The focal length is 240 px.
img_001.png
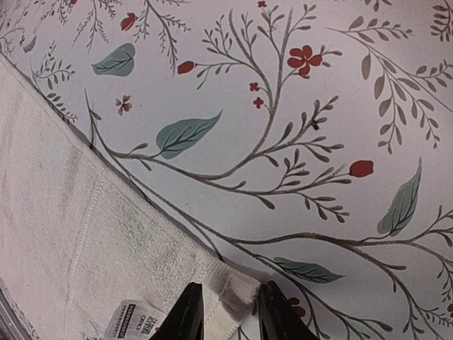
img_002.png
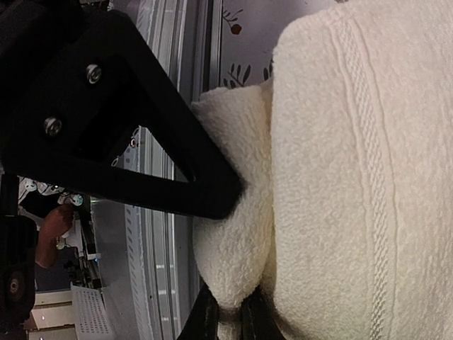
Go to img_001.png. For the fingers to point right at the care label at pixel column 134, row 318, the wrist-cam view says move down.
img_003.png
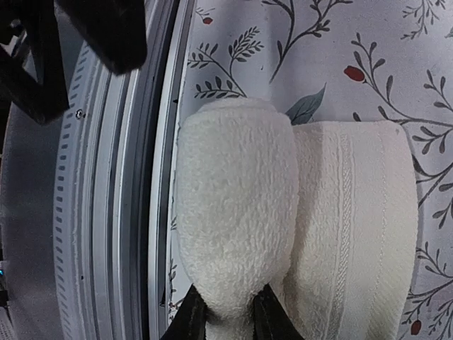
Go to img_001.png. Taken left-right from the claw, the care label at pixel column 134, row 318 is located 5 cm left.
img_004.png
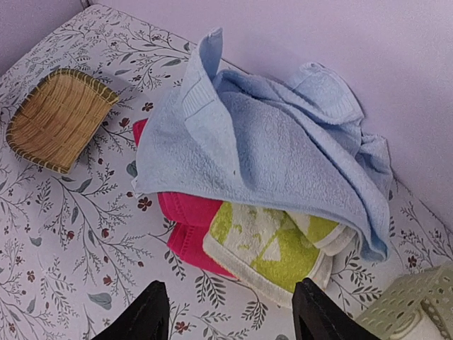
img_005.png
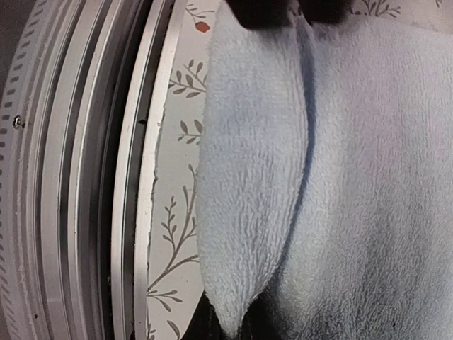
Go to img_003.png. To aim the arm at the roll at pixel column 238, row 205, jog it 0 cm right and 5 cm up.
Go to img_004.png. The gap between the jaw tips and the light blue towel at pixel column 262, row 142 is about 13 cm.
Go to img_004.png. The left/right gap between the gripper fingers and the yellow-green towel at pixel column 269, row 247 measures 4 cm right.
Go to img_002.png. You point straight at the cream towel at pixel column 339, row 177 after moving 3 cm right and 6 cm up.
